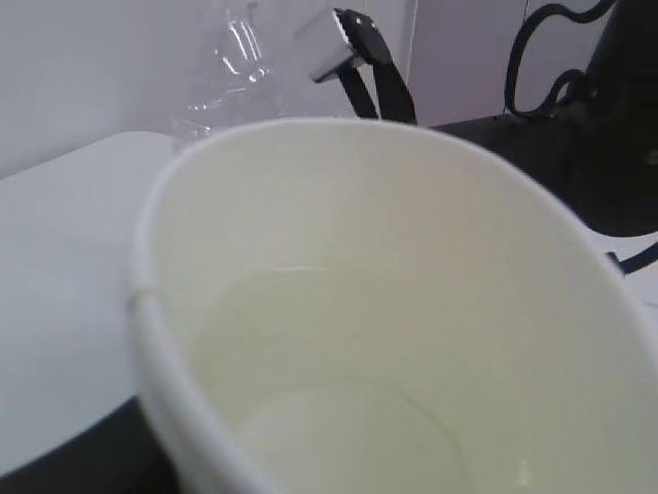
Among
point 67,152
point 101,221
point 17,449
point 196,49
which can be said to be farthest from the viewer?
point 196,49

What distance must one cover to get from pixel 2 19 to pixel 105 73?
0.388ft

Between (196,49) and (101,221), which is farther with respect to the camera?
(196,49)

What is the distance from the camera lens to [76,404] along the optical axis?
0.792ft

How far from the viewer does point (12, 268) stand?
336 mm

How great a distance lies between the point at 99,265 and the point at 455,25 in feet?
3.984

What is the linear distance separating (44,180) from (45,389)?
0.267 meters

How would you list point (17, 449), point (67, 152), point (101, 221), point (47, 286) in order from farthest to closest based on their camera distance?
1. point (67, 152)
2. point (101, 221)
3. point (47, 286)
4. point (17, 449)

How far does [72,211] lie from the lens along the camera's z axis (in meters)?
0.407

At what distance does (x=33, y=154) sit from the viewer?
0.475m

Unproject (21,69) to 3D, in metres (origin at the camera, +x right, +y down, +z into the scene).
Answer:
(-0.264, -0.138, 0.438)

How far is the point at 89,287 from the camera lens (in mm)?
321

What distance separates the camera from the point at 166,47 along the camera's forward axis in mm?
587

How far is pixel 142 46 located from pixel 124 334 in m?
0.384

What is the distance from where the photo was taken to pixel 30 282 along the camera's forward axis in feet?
1.060

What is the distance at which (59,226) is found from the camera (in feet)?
1.264

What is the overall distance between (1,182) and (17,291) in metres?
0.182

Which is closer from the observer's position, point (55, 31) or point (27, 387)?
point (27, 387)

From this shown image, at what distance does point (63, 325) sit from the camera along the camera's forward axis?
0.289m

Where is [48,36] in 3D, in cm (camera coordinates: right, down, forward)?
(-24.8, -17.2, 45.3)

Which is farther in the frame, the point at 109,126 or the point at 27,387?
the point at 109,126

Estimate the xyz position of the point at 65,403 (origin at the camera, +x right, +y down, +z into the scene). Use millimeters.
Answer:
(-125, 82, 242)

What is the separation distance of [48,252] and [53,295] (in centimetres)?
5.4
